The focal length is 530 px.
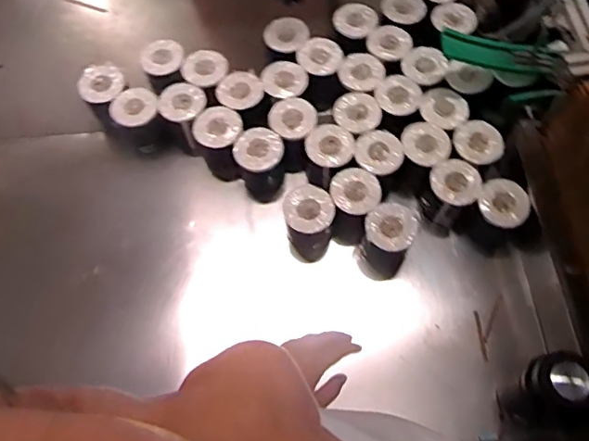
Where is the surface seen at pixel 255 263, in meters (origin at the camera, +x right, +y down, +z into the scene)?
(-0.085, 0.094, 1.163)

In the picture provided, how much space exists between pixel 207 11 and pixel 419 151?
0.703 meters

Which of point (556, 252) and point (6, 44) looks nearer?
point (556, 252)

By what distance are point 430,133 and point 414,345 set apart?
16.43 inches

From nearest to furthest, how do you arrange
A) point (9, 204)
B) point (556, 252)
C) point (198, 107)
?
1. point (556, 252)
2. point (198, 107)
3. point (9, 204)

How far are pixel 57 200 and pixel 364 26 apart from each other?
79.0 cm

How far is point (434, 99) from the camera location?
42.43 inches

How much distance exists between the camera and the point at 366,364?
3.559 feet

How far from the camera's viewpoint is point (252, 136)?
1054 millimetres

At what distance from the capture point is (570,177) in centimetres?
86.5

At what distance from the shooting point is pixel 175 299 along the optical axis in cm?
114.8

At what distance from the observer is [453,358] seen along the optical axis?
3.288 ft

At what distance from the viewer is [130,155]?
1150 mm

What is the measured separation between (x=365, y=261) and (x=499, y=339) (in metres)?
0.297

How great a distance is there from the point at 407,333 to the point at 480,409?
0.187 m

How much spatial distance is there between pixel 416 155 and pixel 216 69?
0.448 metres

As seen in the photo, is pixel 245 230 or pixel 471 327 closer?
pixel 471 327

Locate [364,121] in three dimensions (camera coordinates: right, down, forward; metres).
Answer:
(0.140, -0.196, 1.053)

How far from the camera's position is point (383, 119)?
1.073 metres

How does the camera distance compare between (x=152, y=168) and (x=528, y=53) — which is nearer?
(x=528, y=53)

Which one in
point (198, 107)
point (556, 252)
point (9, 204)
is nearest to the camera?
point (556, 252)

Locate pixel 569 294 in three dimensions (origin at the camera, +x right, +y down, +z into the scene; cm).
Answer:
(47.4, 12.7, 91.2)

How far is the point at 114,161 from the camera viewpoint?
3.956ft
